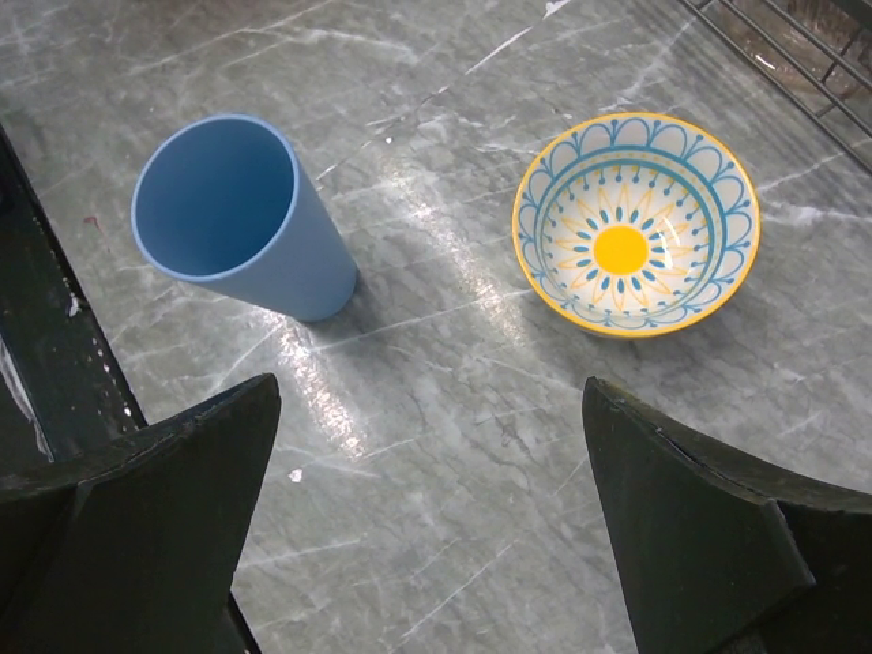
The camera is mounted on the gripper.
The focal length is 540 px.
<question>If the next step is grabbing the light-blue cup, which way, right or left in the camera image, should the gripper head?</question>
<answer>Left.</answer>
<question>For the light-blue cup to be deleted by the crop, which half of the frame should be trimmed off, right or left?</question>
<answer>Left.</answer>
